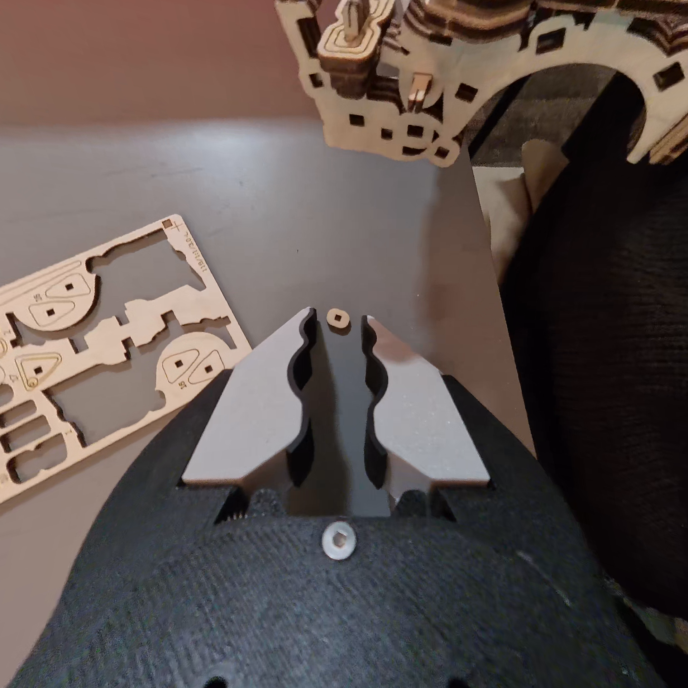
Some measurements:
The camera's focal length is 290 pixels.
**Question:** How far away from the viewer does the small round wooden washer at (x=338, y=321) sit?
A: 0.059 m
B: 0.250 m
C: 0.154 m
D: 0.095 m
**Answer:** C

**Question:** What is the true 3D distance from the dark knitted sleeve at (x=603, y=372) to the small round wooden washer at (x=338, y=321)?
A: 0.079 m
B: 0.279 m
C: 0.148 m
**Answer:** C

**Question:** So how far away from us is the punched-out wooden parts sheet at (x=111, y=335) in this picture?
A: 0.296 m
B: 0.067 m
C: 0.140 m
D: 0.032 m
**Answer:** C

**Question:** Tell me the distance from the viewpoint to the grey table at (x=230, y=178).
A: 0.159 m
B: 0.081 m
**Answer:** A

